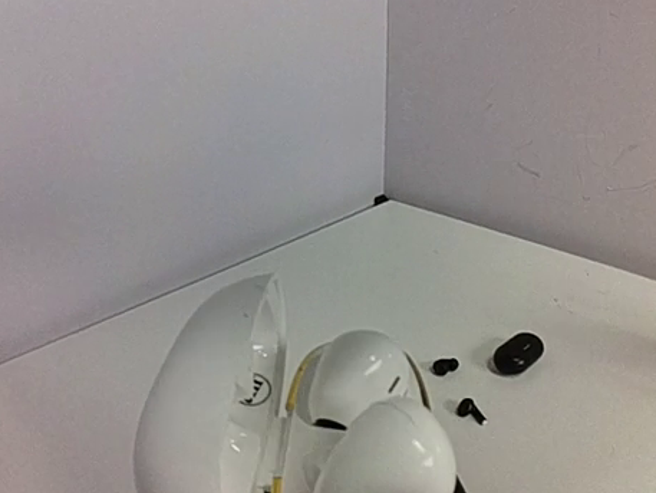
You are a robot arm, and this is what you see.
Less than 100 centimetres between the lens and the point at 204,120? yes
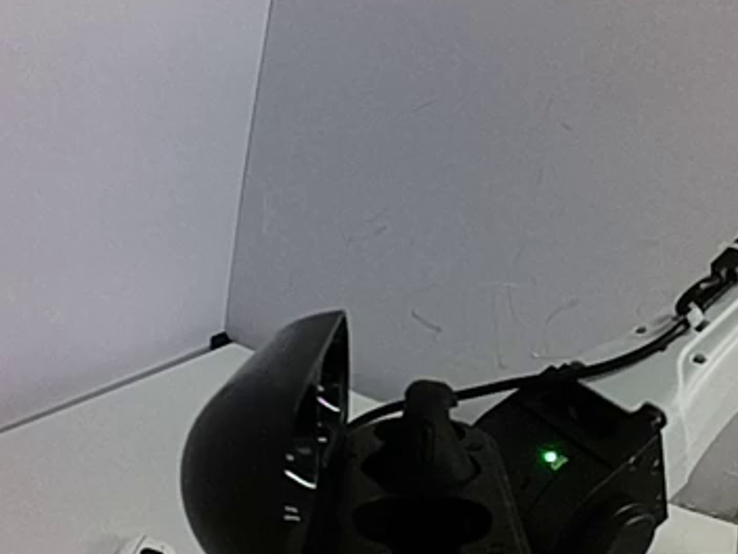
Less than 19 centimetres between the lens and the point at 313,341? yes
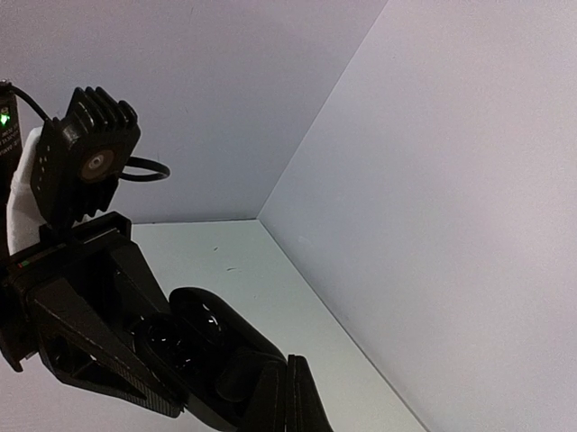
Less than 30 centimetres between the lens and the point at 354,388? no
